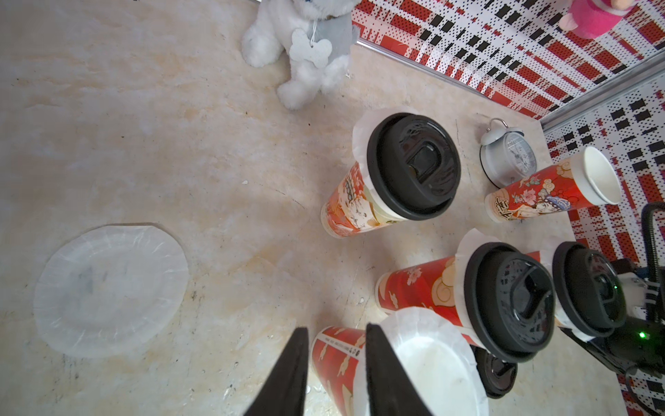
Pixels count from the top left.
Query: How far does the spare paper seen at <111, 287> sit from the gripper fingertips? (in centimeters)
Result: 26.4 cm
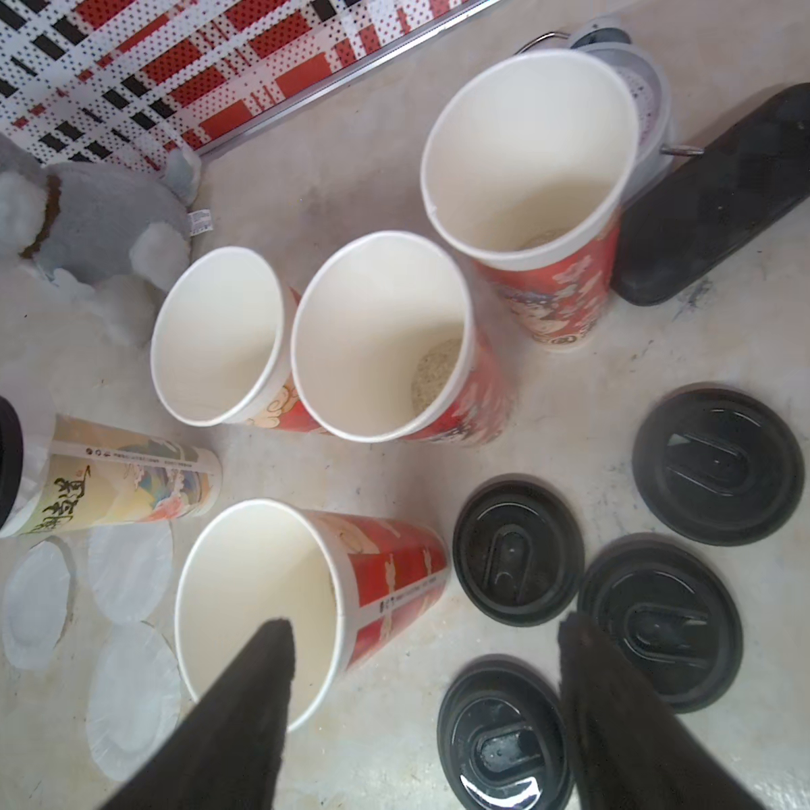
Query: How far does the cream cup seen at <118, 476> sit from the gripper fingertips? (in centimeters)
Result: 32.6 cm
